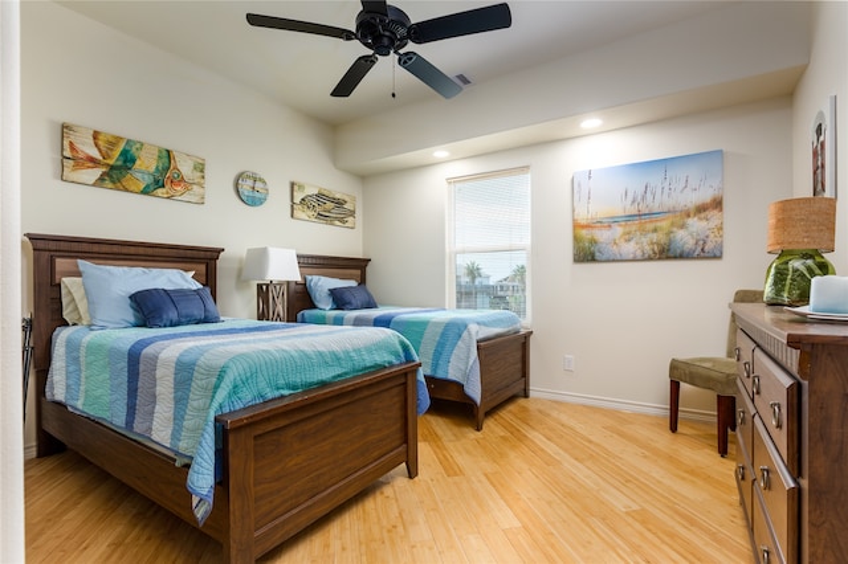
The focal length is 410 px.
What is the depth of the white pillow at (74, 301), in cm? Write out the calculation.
Opposite edges: (72, 276), (76, 325)
Real size ≈ 28.6 cm
Apparent size = √((76 - 72)² + (325 - 276)²) = 49 px
Depth = focal length · real size / apparent size = 410 · 28.6 / 49 = 239.3 cm
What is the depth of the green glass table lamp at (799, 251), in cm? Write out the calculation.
Opposite edges: (804, 197), (798, 306)
Real size ≈ 37.1 cm
Apparent size = √((804 - 798)² + (306 - 197)²) = 109 px
Depth = focal length · real size / apparent size = 410 · 37.1 / 109 = 139.6 cm
